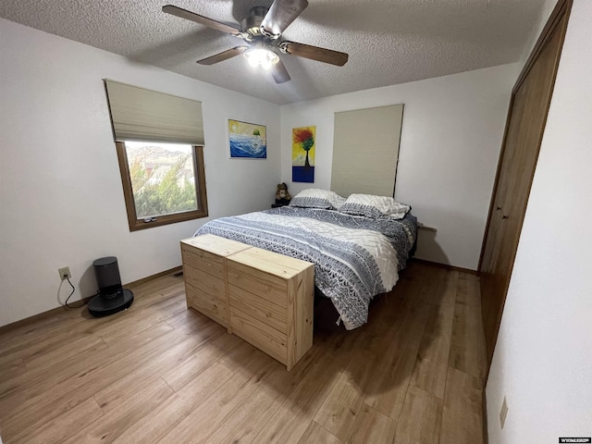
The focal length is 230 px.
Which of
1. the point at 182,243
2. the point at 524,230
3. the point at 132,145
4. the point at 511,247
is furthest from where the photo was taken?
the point at 132,145

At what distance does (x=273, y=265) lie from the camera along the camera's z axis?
1553mm

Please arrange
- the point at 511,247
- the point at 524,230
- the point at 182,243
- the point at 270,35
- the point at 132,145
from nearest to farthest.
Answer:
the point at 524,230 → the point at 511,247 → the point at 270,35 → the point at 182,243 → the point at 132,145

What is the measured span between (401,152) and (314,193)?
4.19ft

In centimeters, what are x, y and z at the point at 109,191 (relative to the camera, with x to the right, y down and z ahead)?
(-186, -31, 232)

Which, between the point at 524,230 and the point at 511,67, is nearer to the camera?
the point at 524,230

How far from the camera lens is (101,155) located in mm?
2217

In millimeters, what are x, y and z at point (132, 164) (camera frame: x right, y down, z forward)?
(-1765, -625, 2514)

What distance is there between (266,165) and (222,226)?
1941 millimetres

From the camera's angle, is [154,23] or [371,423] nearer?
[371,423]

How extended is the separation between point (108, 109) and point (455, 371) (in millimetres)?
3568

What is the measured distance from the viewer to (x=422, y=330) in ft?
6.28

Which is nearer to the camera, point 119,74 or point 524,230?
point 524,230

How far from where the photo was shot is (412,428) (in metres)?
1.19

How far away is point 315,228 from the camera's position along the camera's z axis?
2322mm

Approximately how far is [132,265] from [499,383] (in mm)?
3155

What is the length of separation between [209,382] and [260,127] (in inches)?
133

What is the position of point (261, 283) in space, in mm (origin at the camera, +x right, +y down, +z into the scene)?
(-229, 407, 1537)

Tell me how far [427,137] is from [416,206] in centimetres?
87

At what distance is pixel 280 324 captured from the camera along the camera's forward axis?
1506mm

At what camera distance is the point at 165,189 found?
2.82 meters

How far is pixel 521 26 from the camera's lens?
172 centimetres

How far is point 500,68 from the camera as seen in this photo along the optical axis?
7.83 feet
